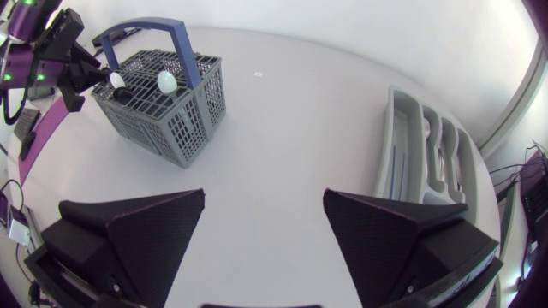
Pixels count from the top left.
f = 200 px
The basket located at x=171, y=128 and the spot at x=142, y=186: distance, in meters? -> I'd say 0.130 meters.
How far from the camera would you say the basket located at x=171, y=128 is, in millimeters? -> Estimated at 231 millimeters.
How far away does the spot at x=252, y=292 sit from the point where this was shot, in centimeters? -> 19.4 centimeters.
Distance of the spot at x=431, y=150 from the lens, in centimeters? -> Around 31.3 centimeters.
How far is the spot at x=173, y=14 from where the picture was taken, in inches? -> Approximately 25.2 inches.
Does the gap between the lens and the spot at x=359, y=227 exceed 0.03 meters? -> yes
